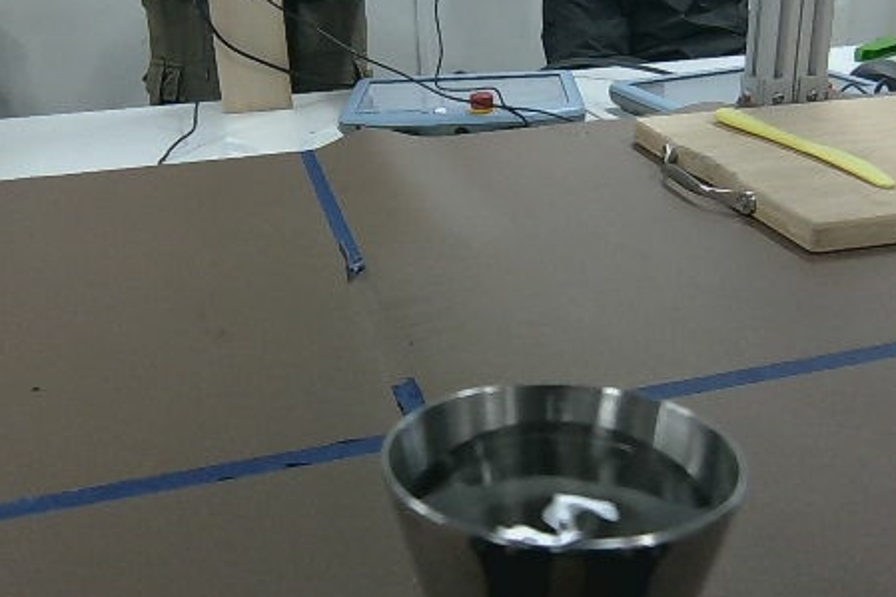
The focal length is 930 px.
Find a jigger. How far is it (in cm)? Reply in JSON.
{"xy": [563, 512], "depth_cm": 20.0}
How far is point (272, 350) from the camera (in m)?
0.40
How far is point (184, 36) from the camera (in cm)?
157.2
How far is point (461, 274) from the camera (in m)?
0.47
